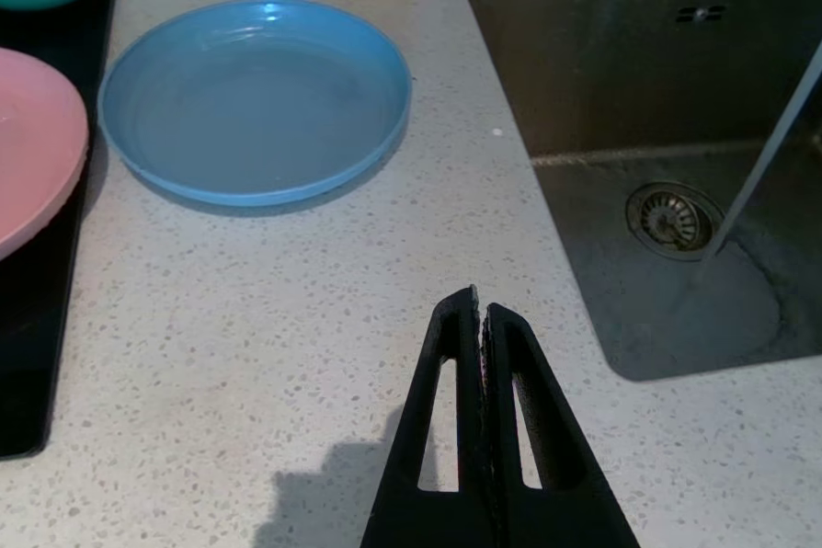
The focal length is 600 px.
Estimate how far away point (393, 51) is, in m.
0.408
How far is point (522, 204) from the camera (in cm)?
37.4
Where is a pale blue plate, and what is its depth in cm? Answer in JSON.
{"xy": [254, 99], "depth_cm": 40.5}
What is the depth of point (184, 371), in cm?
29.6
